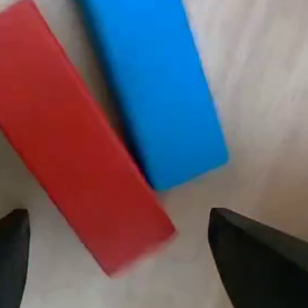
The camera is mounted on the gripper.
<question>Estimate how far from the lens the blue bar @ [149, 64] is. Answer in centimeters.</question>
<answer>9.7cm</answer>
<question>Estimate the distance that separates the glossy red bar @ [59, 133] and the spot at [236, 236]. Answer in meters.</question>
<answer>0.051m</answer>
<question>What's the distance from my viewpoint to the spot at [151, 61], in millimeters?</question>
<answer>97mm</answer>
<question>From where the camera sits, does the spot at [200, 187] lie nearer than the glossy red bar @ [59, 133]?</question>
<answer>nope</answer>
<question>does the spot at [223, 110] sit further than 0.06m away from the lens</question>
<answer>yep</answer>
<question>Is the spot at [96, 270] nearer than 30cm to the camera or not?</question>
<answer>yep</answer>
